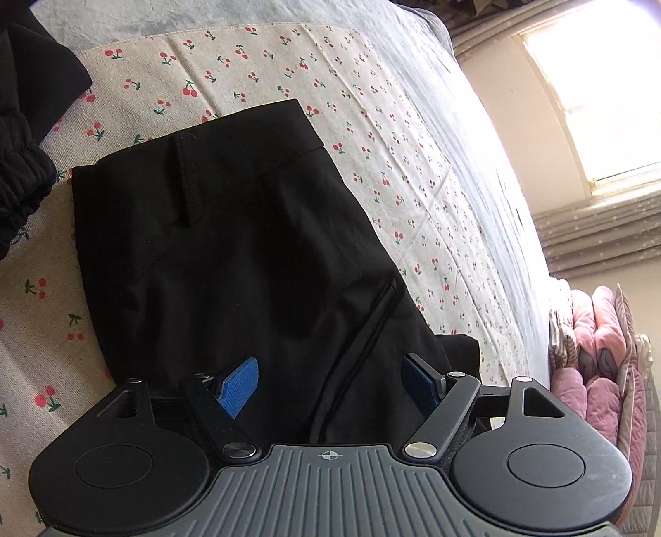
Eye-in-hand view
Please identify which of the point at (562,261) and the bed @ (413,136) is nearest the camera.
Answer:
bed @ (413,136)
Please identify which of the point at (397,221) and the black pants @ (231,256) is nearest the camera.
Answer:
black pants @ (231,256)
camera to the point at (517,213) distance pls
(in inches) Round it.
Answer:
37
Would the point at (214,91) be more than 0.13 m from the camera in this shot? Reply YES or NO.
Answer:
YES
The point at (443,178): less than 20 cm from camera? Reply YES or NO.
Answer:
NO
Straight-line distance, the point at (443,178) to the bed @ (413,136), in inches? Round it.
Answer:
3
